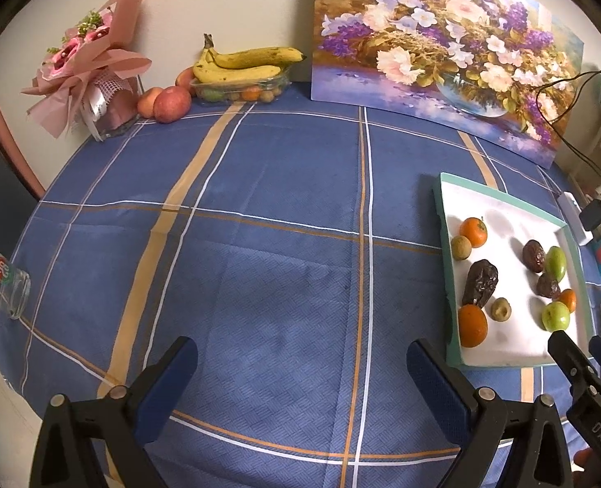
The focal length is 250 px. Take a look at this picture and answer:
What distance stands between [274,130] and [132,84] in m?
0.35

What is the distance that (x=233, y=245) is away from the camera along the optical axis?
248 mm

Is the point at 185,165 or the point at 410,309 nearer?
the point at 410,309

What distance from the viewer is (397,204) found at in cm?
27.9

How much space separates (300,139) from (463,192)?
0.24 meters

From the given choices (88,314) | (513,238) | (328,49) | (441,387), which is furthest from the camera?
(328,49)

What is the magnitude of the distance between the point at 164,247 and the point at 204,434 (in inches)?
7.58

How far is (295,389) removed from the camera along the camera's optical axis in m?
0.18

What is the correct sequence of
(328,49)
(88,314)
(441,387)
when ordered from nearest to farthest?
(441,387), (88,314), (328,49)

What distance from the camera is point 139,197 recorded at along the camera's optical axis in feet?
0.94

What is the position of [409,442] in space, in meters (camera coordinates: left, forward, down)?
(-0.093, 0.147, 0.164)

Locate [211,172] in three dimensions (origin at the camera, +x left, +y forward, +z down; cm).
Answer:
(11.5, 30.5, -9.4)

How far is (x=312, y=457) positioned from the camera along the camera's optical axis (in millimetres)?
145

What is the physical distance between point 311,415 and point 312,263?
138mm

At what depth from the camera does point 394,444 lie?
0.15 m

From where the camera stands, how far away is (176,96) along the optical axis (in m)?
0.36

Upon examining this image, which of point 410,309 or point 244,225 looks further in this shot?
point 244,225

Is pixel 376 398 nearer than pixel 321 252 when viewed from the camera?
Yes

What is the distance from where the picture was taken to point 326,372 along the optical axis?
0.18 meters

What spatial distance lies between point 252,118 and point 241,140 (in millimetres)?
67

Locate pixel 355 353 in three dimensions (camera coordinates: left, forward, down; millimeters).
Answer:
(-47, 193, 92)

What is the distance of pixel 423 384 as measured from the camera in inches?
3.19

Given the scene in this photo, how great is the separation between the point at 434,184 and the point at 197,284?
30.1cm
